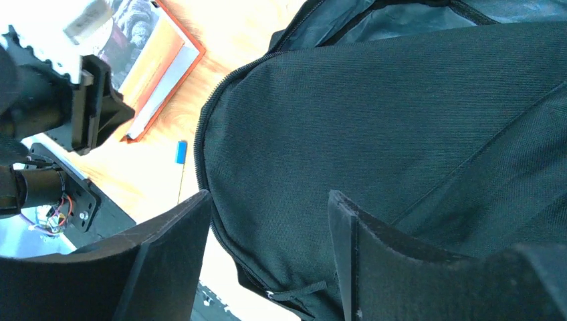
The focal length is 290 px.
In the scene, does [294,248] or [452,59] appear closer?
[452,59]

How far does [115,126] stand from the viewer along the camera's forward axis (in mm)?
329

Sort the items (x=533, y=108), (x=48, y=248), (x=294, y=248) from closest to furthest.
(x=533, y=108) < (x=294, y=248) < (x=48, y=248)

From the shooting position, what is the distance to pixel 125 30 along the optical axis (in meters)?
0.393

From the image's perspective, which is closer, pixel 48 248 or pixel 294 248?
pixel 294 248

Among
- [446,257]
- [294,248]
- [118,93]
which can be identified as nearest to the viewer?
[446,257]

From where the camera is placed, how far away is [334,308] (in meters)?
0.244

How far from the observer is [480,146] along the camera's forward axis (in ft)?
0.686

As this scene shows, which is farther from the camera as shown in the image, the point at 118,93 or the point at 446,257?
the point at 118,93

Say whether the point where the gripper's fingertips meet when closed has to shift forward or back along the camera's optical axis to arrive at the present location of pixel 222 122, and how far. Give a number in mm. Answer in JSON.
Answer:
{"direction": "forward", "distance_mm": 49}

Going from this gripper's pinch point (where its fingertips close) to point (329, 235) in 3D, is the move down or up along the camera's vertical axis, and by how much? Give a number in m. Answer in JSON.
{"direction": "down", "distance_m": 0.047}

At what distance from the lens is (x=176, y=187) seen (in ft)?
1.336

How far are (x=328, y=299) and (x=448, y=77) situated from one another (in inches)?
7.96

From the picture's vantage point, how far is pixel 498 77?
20.2cm

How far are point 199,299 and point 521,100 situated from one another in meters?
0.416

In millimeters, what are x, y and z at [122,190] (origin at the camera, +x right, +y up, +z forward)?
(-249, -50, 450)

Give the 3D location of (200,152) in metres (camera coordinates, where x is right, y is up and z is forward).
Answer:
(-0.057, 0.004, 0.205)

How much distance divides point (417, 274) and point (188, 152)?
0.379m

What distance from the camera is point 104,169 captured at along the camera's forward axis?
1.526 feet

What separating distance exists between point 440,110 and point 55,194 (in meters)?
0.564

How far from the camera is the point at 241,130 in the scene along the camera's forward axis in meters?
0.207

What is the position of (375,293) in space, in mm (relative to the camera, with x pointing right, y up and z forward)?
(25, -35, 74)

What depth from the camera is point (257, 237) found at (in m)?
0.244

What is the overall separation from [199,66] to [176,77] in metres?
0.042

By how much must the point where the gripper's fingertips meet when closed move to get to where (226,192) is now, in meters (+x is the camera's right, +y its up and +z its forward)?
(-0.036, -0.007, 0.072)

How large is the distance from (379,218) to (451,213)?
0.054 meters

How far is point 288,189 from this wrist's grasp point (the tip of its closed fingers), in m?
0.090
